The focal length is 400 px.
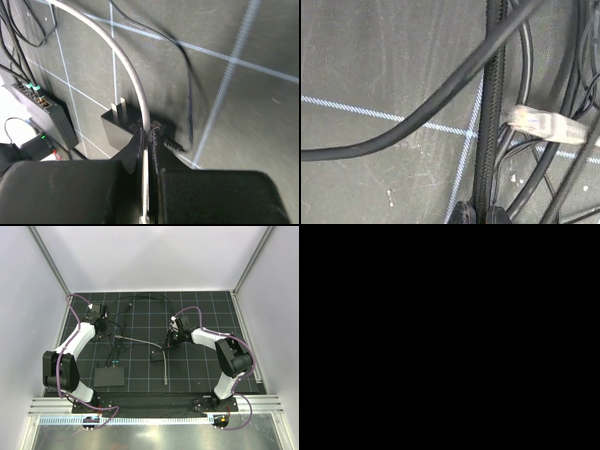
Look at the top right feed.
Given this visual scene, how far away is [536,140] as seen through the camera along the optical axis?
24.2cm

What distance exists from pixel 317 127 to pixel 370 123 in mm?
29

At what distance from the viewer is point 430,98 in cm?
20.9

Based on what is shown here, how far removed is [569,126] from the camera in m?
0.237

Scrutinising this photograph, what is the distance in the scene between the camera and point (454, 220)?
4.86 inches

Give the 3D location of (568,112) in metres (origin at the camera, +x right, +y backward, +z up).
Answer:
(0.072, -0.241, 0.000)

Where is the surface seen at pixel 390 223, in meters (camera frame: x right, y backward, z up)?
(-0.038, -0.250, -0.070)

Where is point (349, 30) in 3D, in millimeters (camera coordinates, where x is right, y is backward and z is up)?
(-53, -224, 42)

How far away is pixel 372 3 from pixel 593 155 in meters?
0.158

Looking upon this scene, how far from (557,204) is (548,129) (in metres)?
0.054

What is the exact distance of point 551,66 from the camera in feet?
0.770

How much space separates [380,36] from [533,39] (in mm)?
84

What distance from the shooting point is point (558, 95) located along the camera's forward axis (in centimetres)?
23.8

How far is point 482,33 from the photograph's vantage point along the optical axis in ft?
0.750

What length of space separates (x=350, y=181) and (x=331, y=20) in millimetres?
91

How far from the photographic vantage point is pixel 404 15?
224mm

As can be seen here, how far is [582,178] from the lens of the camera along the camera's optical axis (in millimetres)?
251

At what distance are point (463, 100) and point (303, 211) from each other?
0.118 metres
